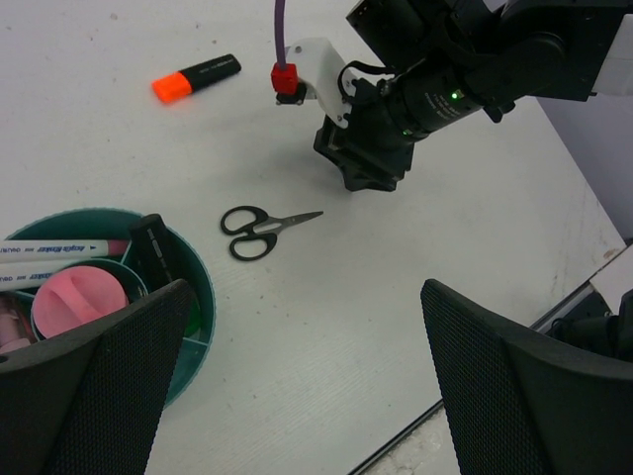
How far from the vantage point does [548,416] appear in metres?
0.072

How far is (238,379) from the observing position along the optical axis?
0.355 metres

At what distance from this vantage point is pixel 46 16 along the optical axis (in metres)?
0.392

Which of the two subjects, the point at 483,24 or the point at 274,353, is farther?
the point at 274,353

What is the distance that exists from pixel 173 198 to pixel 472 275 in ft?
1.222

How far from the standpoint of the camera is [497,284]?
0.512 metres

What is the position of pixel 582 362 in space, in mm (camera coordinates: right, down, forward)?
(48, 23, 70)

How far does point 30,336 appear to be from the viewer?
240 mm

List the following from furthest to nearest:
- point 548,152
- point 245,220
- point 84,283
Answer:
point 548,152, point 245,220, point 84,283

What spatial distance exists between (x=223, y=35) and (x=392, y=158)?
273mm

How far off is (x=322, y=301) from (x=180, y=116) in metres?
0.251

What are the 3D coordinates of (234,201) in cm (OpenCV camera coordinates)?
(-9.3, -4.1, 40.7)

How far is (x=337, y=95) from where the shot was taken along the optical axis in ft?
1.123

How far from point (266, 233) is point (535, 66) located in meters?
0.276

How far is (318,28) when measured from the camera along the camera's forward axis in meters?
0.533

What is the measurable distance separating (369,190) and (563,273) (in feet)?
1.089

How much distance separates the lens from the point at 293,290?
401mm

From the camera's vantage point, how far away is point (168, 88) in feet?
1.322

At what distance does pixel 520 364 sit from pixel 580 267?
618mm

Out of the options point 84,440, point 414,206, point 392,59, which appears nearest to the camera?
point 84,440

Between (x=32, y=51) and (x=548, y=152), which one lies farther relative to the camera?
(x=548, y=152)

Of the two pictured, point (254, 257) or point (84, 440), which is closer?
point (84, 440)

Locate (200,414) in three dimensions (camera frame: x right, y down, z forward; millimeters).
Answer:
(-107, 151, 334)
